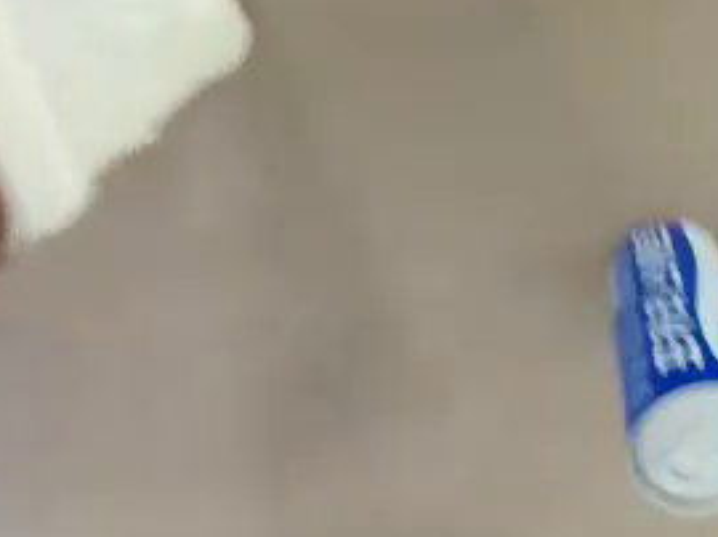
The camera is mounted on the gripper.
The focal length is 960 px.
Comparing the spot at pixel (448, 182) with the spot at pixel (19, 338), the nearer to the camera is the spot at pixel (448, 182).
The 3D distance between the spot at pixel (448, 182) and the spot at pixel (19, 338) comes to 9.5 inches.
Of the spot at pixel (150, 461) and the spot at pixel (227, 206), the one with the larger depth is the spot at pixel (150, 461).
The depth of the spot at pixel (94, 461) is 20.1 inches.
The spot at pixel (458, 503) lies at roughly 18.8 inches from the camera.
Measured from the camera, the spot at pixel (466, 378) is 17.4 inches away.
